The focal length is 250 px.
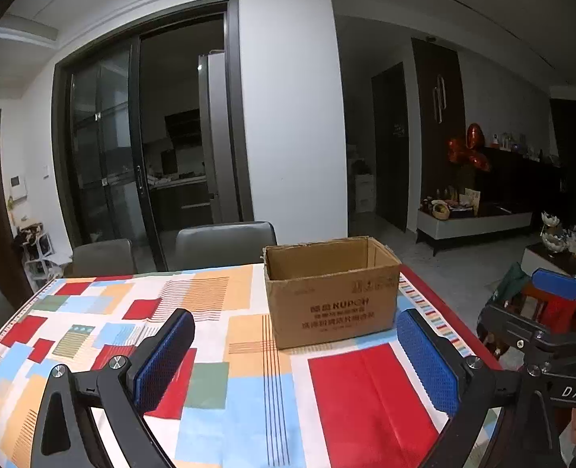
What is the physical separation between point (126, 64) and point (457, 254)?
3402 millimetres

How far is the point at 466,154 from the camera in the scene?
6.651 feet

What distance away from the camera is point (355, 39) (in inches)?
98.33

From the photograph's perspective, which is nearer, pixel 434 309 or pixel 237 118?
pixel 434 309

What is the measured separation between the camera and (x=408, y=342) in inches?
3.81

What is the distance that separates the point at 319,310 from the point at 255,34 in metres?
1.537

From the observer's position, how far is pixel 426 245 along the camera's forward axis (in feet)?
7.951

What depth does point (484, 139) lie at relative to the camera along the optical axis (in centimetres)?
203.3

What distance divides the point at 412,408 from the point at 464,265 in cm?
225.5

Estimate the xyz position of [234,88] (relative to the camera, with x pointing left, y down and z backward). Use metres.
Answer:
(0.319, -0.853, -1.237)

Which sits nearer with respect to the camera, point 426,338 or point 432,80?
point 426,338

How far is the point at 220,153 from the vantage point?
1.536 metres

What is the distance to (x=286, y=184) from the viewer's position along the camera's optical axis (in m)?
1.468

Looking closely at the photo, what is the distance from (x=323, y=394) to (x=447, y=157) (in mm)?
2724

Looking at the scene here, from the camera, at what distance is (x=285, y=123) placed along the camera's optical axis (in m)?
1.339

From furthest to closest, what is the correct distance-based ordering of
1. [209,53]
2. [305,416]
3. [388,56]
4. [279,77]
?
[388,56] → [209,53] → [279,77] → [305,416]

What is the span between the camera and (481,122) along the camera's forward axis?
6.774 ft

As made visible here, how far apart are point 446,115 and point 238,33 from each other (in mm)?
2198

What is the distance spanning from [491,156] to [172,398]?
11.241 ft

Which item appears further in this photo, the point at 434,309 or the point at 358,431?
the point at 434,309

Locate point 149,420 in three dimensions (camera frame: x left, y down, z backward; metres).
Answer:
(0.227, 0.297, -0.264)

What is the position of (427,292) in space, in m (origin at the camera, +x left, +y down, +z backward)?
(-0.350, 0.146, -0.535)

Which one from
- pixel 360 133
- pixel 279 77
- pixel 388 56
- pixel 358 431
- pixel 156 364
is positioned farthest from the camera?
pixel 360 133
